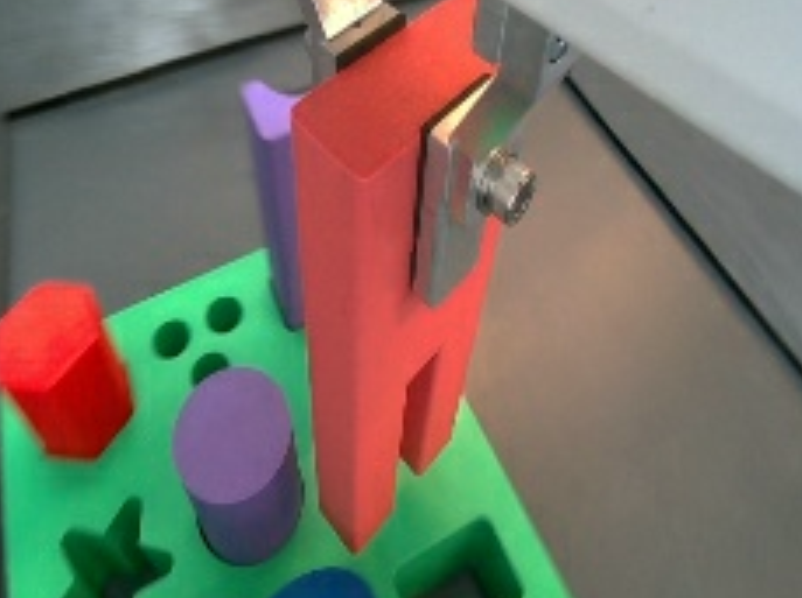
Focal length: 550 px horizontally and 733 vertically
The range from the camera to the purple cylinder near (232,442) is 23 centimetres.
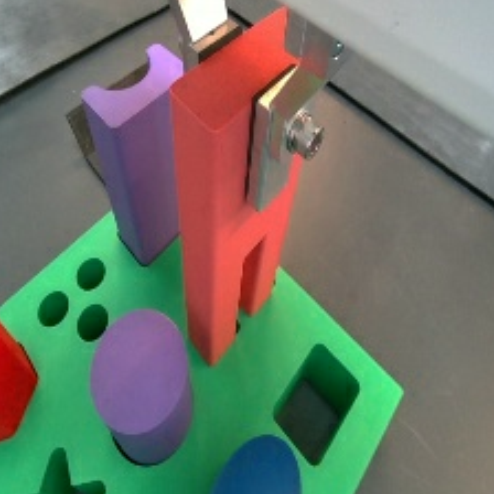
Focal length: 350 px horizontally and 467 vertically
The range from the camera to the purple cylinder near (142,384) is 17 centimetres.
